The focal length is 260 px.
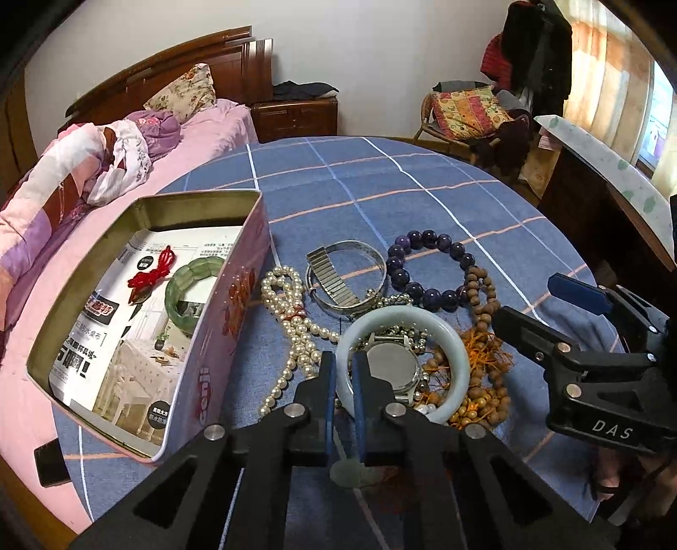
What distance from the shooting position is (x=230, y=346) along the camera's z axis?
14.3cm

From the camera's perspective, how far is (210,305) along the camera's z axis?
11.7cm

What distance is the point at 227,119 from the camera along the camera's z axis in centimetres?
106.7

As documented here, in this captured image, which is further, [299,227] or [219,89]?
[219,89]

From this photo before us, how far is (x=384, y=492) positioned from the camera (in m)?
0.103

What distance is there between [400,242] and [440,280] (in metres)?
0.045

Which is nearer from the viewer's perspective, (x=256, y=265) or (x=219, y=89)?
(x=256, y=265)

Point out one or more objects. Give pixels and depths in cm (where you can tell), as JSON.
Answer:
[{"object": "red knotted cord", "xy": [155, 271]}, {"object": "metal expansion watch band", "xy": [328, 275]}, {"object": "pale jade bangle", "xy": [459, 353]}, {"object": "blue checked cloth", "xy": [381, 186], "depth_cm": 27.7}, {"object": "green stone bracelet", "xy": [184, 285]}]

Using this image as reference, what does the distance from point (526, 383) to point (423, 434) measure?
0.418ft

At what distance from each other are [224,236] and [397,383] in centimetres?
18.4

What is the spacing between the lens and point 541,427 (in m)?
0.115

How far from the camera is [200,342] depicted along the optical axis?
0.107 m

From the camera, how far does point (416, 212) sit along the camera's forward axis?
250 millimetres

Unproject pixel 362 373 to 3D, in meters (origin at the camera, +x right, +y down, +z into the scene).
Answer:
(0.009, 0.033, 0.101)

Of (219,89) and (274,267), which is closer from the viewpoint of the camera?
(274,267)

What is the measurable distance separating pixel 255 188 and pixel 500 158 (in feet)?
4.044

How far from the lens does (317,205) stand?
9.89 inches

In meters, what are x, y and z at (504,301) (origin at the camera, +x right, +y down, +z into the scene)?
(0.134, 0.008, 0.184)
